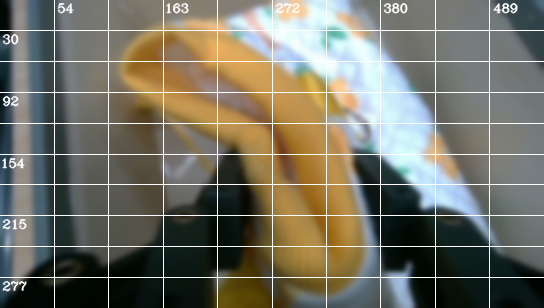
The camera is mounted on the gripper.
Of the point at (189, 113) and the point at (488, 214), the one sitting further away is the point at (488, 214).
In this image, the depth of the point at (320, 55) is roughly 16 centimeters.
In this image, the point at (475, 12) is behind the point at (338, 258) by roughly 6 centimeters.
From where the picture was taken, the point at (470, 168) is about 16 centimeters away.
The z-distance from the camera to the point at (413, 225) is 7 centimeters.
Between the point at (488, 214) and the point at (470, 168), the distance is 3 centimeters.
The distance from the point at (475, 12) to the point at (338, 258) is 14 centimeters.
